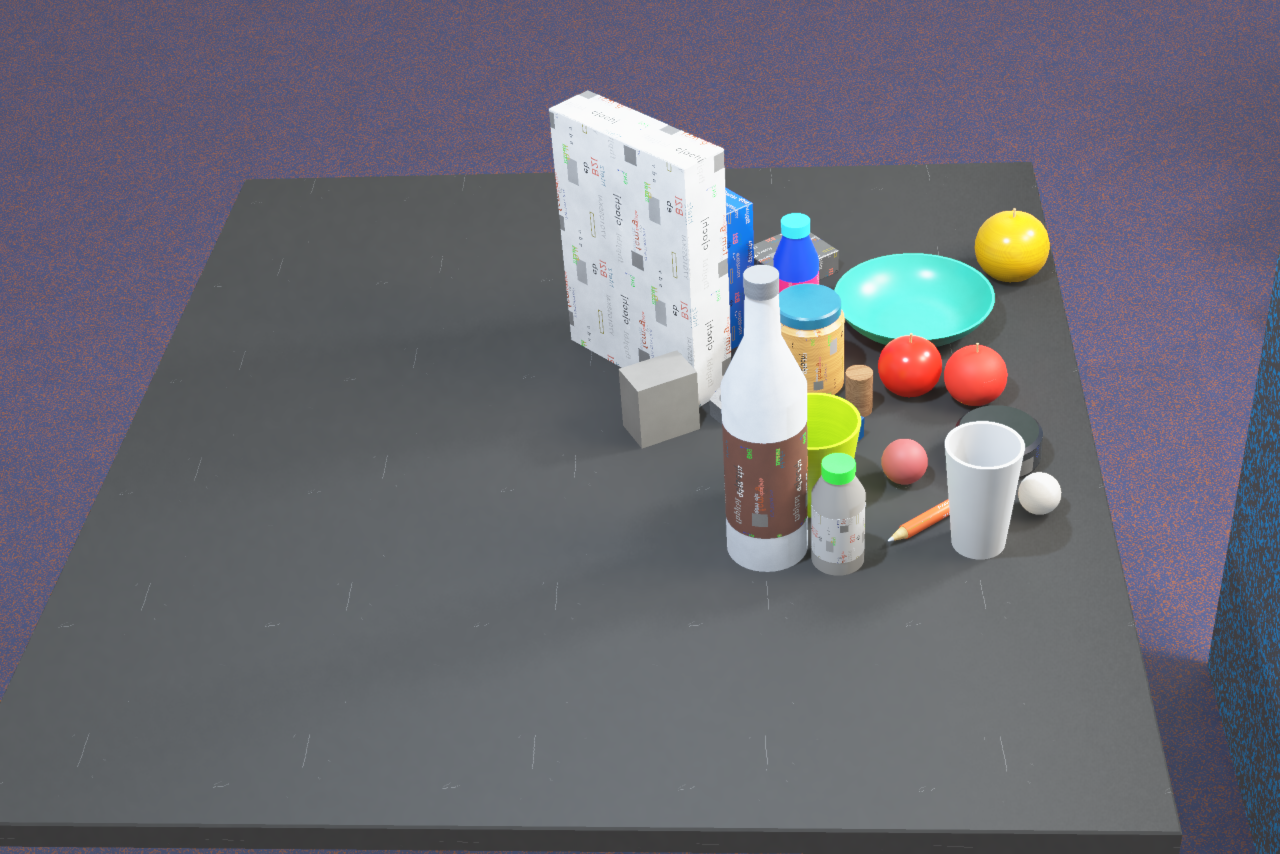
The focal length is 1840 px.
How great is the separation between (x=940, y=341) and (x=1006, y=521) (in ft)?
1.01

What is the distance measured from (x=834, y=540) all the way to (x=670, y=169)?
1.280 ft

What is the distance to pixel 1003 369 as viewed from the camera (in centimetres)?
186.7

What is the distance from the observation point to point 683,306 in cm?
185.0

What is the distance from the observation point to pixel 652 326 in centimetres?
190.7

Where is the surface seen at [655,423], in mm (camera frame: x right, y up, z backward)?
(16, 4, -1859)

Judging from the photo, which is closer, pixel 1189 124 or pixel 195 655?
pixel 195 655

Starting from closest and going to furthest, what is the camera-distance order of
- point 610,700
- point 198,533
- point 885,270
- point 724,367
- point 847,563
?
1. point 610,700
2. point 847,563
3. point 198,533
4. point 724,367
5. point 885,270

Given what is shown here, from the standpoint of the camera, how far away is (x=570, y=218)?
6.321 feet

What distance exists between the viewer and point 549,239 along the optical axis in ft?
7.25

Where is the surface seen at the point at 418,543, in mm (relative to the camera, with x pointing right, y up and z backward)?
(-213, -112, -1770)

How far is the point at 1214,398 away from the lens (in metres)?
3.34

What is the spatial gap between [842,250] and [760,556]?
1.878ft

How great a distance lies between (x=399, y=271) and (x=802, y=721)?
864mm

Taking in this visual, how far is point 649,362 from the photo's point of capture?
1866mm

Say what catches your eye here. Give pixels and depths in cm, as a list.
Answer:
- ball (1039, 493): 172.4 cm
- bottle (838, 517): 165.6 cm

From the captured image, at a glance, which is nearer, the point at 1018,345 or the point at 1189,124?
the point at 1018,345

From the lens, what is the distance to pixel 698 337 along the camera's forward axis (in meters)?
1.87
